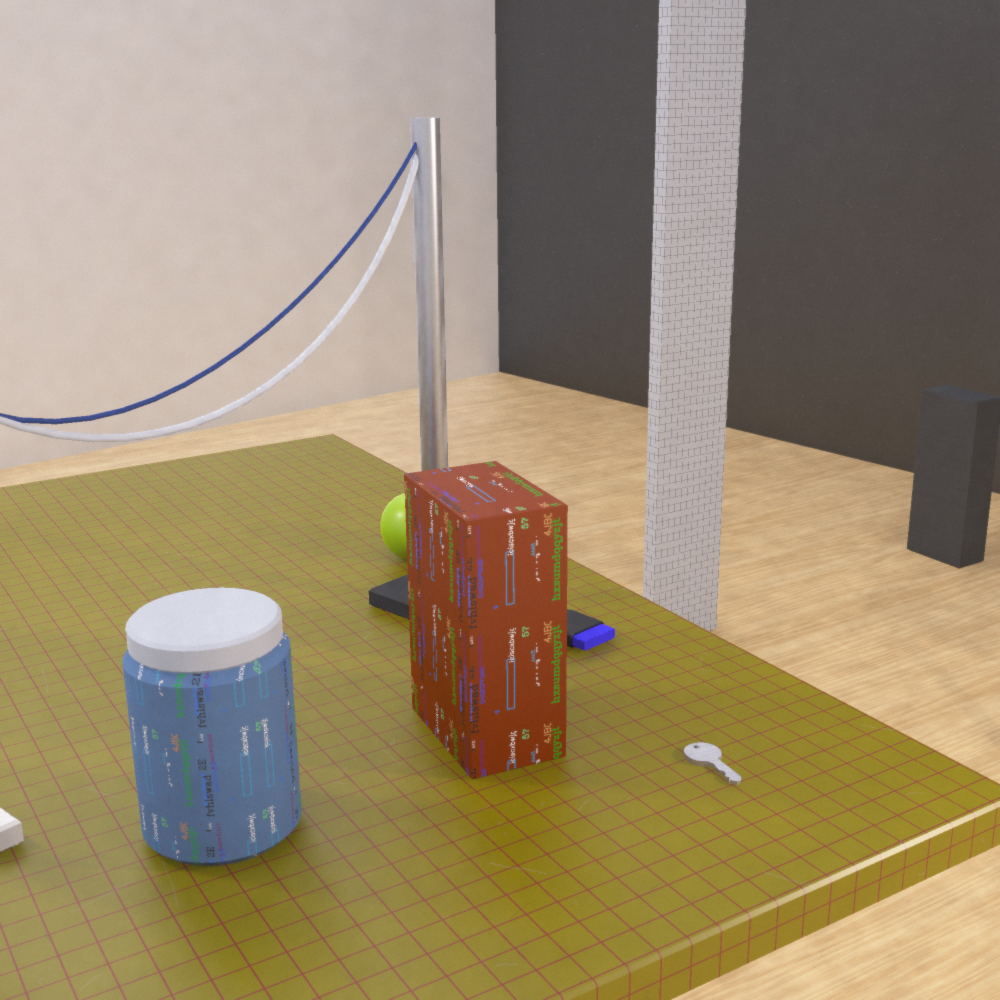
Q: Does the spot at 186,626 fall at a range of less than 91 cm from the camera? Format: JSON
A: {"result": true}
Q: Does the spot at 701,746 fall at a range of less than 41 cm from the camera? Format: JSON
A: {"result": false}
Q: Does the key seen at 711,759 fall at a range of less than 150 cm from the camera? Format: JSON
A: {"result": true}
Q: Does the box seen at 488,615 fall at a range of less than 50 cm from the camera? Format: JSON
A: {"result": false}
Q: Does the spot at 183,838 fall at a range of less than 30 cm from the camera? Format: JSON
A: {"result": false}
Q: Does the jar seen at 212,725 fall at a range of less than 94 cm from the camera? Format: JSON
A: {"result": true}
